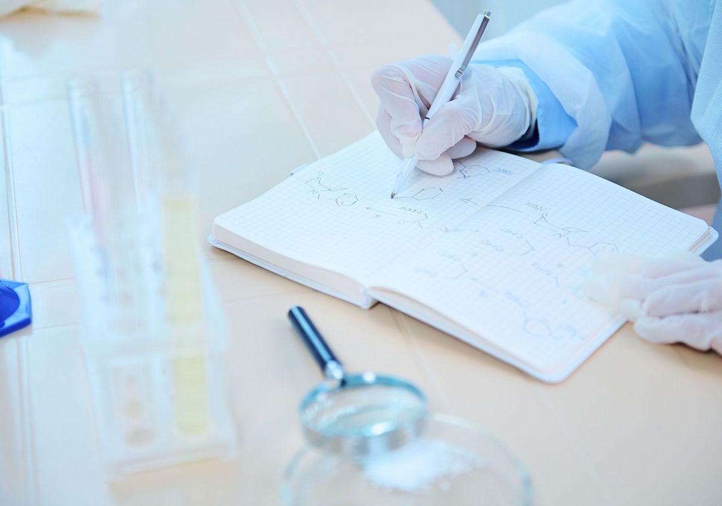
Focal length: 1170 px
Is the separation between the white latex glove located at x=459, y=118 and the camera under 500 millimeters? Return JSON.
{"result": false}
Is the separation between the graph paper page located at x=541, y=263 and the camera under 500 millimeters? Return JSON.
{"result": false}
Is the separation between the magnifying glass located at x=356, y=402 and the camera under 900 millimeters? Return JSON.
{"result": true}
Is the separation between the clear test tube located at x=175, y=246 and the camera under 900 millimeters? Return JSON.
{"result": true}
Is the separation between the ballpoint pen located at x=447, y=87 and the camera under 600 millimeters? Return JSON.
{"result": false}
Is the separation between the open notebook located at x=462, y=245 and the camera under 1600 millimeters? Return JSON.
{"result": true}
